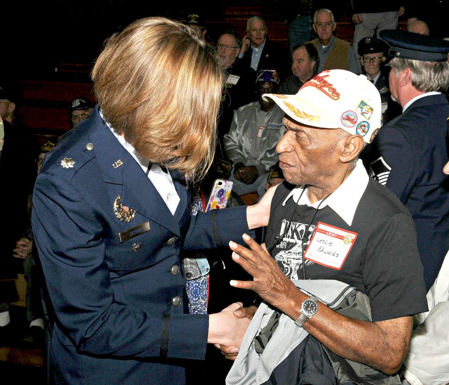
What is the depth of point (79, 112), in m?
4.820
